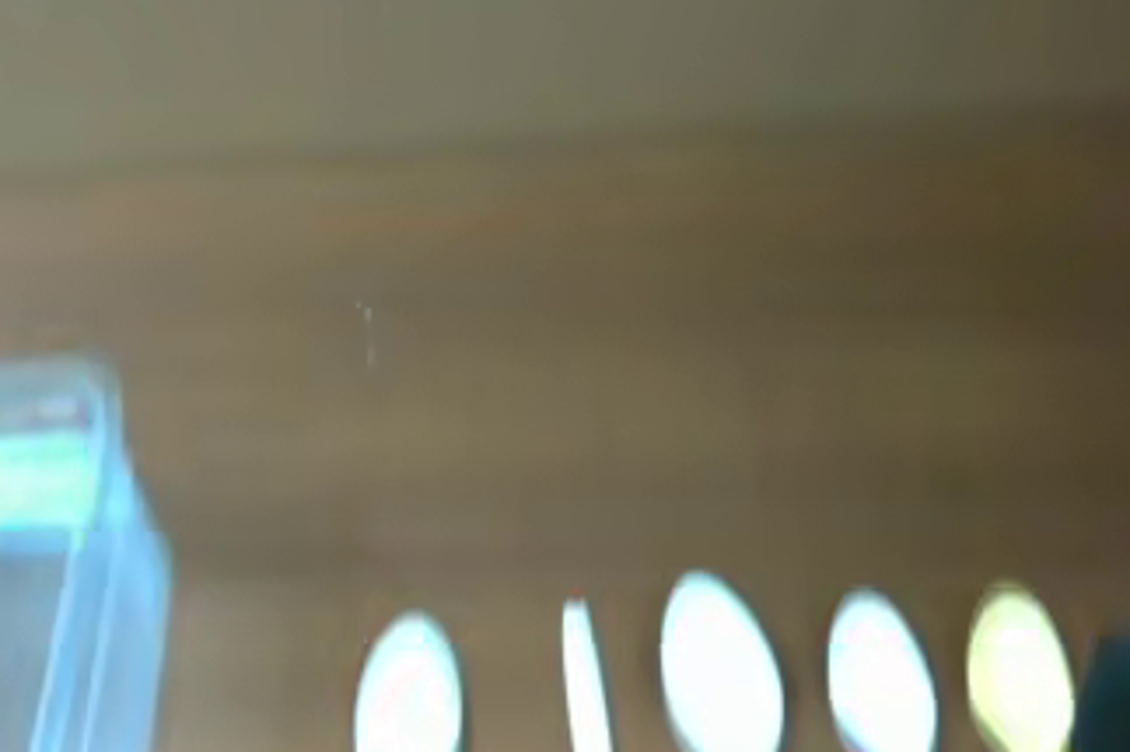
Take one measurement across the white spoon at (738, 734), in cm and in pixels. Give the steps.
Real size ≈ 3.4 cm
Edge pixels: (682, 745), (782, 726)
Apparent size = √((782 - 682)² + (745 - 726)²) = 102 px
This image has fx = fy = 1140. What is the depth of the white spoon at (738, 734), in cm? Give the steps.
Depth = focal length × real size / apparent size = 1140 × 3.4 / 102 = 38.0 cm
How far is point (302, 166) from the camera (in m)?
0.590
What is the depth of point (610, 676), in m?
0.397
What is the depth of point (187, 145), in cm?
58.1
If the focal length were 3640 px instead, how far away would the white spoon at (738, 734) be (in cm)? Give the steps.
Depth = focal length × real size / apparent size = 3640 × 3.4 / 102 = 121.3 cm
